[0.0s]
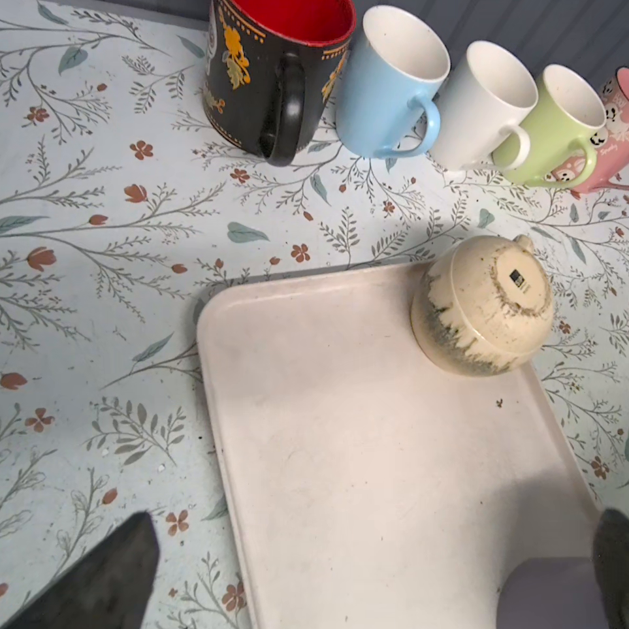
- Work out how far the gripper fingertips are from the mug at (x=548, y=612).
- The fingertips are 23 cm from the mug at (x=548, y=612).
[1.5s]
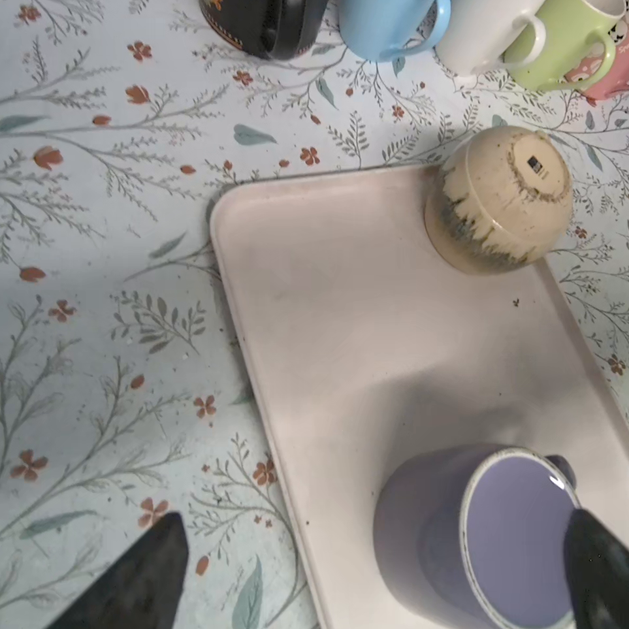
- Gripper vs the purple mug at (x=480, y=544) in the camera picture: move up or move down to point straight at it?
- It has to go down to point at the purple mug at (x=480, y=544).
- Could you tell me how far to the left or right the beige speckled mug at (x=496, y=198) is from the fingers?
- Approximately 8 cm to the right.
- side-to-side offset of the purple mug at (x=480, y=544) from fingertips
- Looks like 4 cm to the right.
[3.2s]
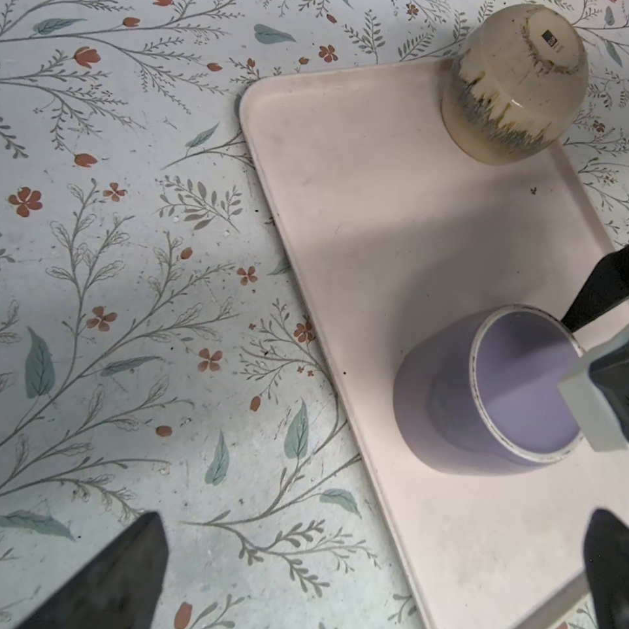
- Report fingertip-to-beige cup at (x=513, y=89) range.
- My estimate: 29 cm.
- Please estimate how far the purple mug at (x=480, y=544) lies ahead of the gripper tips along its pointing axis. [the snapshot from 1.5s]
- Roughly 6 cm ahead of the tips.
